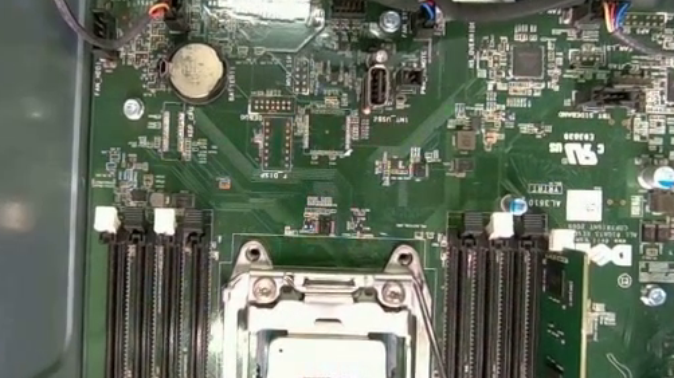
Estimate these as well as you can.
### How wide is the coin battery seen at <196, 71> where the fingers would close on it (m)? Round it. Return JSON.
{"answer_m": 0.02}

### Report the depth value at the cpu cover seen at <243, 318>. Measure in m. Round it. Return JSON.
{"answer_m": 0.19}

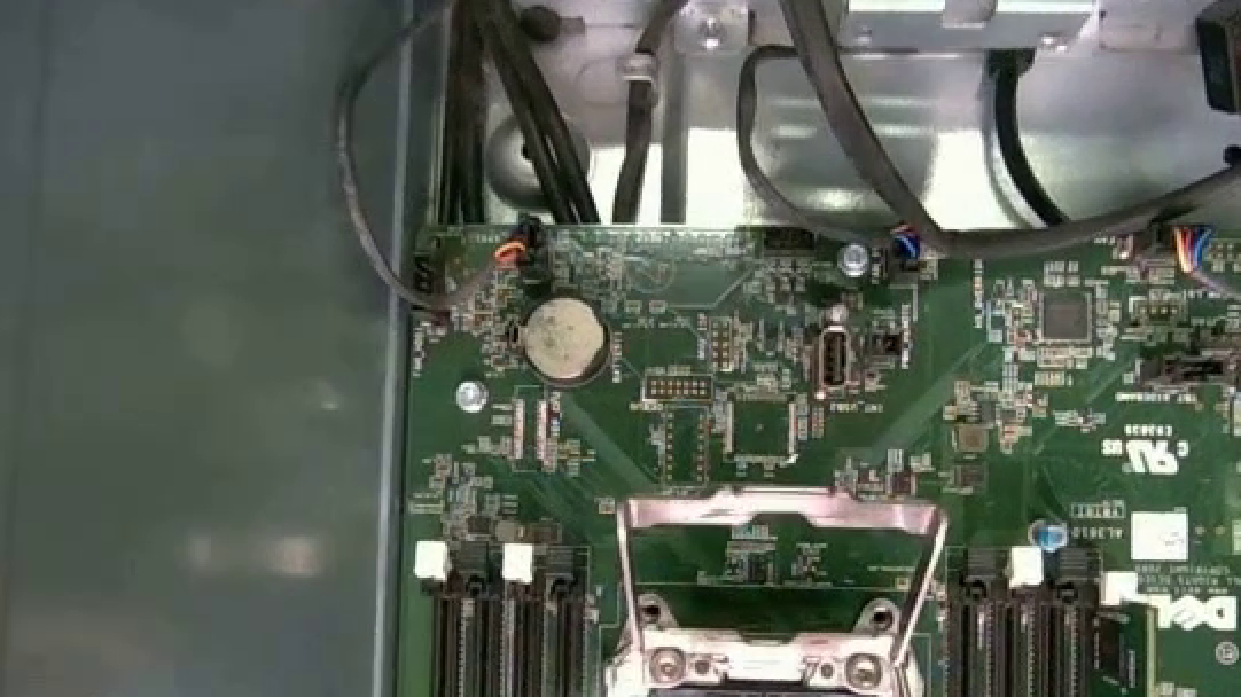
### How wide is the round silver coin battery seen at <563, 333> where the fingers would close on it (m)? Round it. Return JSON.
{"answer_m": 0.02}

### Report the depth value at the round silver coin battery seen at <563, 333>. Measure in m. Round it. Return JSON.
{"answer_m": 0.22}

